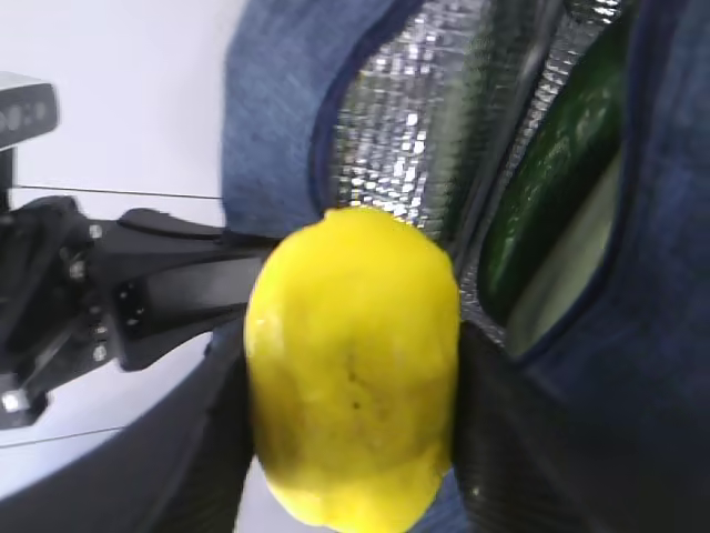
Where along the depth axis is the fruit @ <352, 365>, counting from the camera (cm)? I'd estimate 9.4 cm.
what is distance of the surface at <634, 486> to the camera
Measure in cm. Close to 6.3 cm.
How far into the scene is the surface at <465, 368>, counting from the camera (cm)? 10.2 cm.
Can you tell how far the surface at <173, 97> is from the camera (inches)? Maybe 21.5 in.
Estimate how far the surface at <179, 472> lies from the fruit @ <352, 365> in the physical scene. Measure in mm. I'd say 35 mm.
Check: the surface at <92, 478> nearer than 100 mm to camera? Yes
